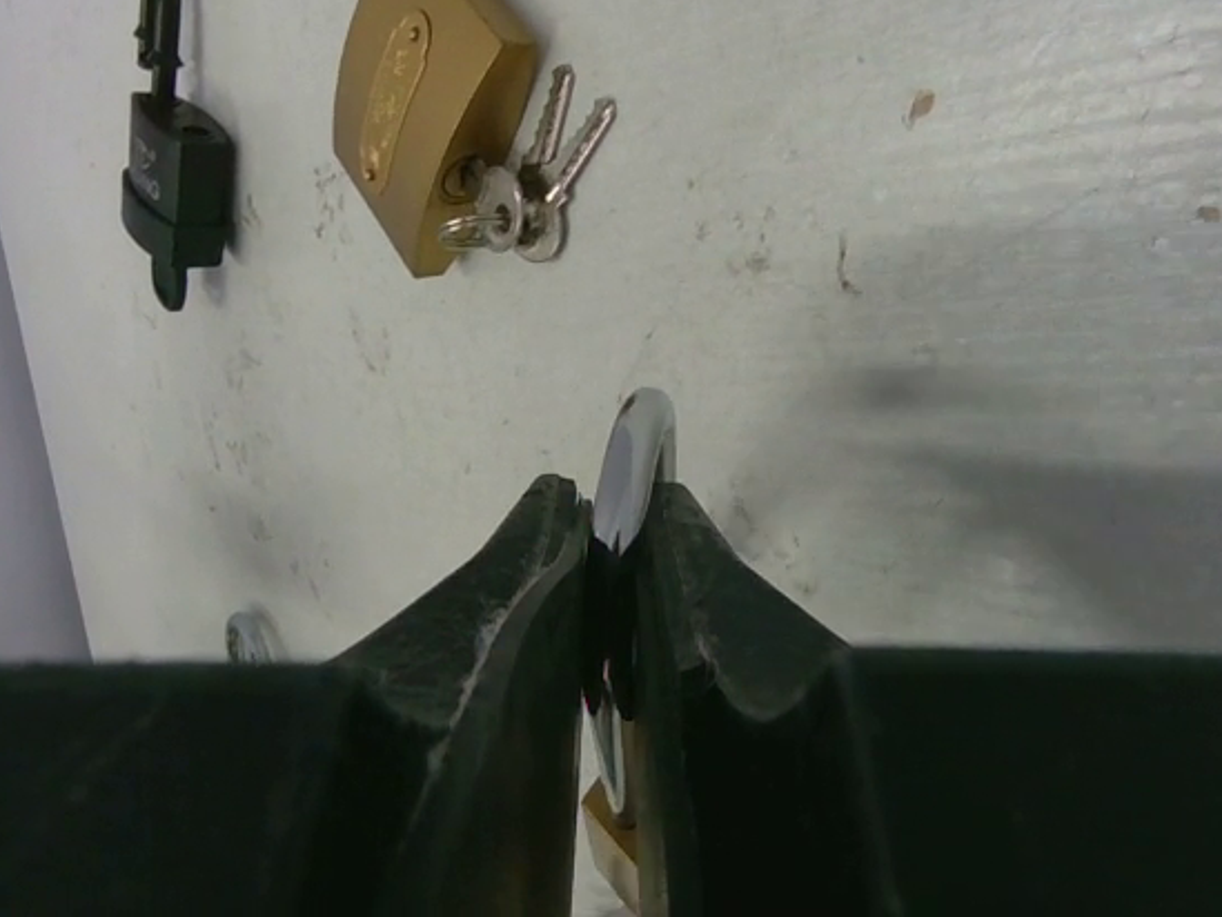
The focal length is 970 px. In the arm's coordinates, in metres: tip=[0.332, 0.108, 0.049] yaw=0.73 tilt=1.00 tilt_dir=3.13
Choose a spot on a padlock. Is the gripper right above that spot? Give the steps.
Padlock: at (179, 176)
Going straight down, the gripper lands at: (780, 443)
Gap right in the image ≈ -0.251 m
Gap up in the image ≈ 0.036 m
Image right, in the arm's axes = (cos(yaw), sin(yaw)) = (cos(0.73), sin(0.73)) = (0.745, 0.667)
Image up, in the arm's axes = (-sin(yaw), cos(yaw)) = (-0.667, 0.745)
Move = gap right * image right + gap up * image up = -0.251 * (0.745, 0.667) + 0.036 * (-0.667, 0.745) = (-0.211, -0.141) m
Goal = tip + move = (0.332, 0.108) + (-0.211, -0.141) = (0.121, -0.033) m
Length of the move = sqrt((-0.211)^2 + (-0.141)^2) = 0.254 m
Lined up (within 0.02 m)? 0.254 >= 0.02, so no
